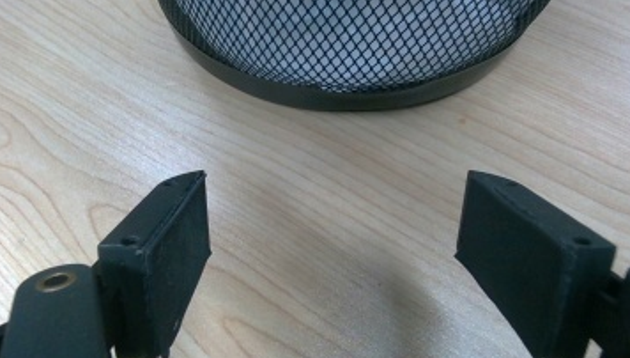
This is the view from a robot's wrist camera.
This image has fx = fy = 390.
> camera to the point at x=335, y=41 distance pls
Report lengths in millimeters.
130 millimeters, roughly.
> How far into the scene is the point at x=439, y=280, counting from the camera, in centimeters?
12.8 centimeters or so.
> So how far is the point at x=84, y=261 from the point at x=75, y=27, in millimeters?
Looks like 129 millimeters.
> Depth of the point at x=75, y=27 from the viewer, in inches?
7.5 inches from the camera.
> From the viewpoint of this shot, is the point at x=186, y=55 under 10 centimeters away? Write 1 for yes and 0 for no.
0
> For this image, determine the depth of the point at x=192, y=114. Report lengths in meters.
0.162 meters from the camera.
